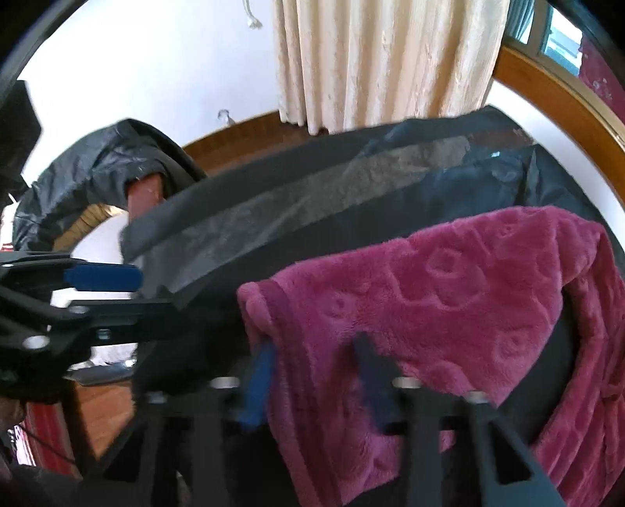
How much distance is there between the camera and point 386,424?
61 mm

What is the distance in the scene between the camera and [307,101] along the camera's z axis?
2.965 feet

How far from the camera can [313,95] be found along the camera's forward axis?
862mm

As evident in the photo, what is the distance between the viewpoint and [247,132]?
1107 millimetres

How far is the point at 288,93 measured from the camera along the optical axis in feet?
3.04

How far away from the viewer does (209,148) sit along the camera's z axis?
1088 millimetres
